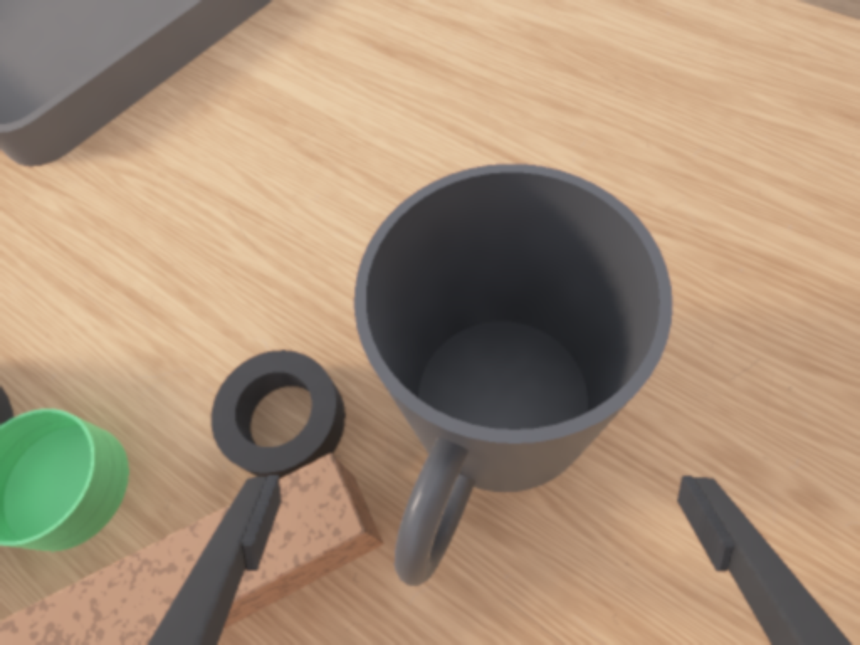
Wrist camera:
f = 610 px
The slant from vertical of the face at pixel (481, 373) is 90 deg.
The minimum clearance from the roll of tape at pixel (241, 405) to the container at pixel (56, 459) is 4.4 cm.
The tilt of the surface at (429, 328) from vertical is 3 deg.
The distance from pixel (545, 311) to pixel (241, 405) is 13.4 cm.
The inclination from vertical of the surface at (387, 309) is 3 deg.
